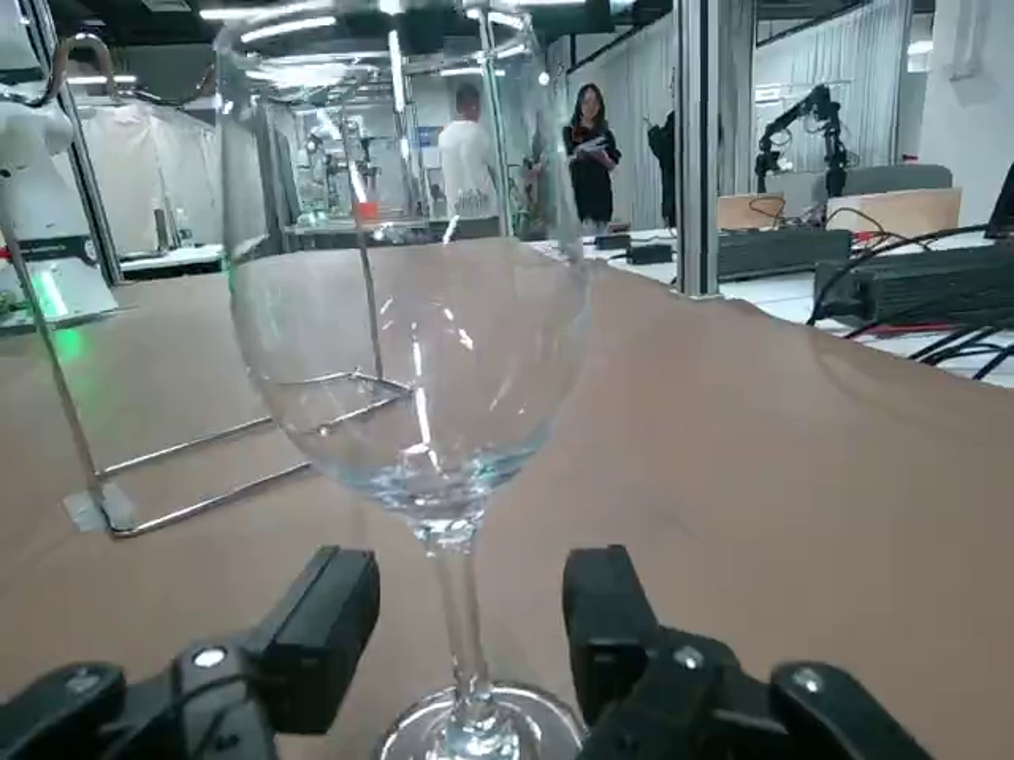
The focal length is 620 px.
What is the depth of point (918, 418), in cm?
39.9
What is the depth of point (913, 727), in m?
0.19
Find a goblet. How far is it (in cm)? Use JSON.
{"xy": [409, 333], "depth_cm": 11.5}
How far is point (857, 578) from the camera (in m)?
0.25
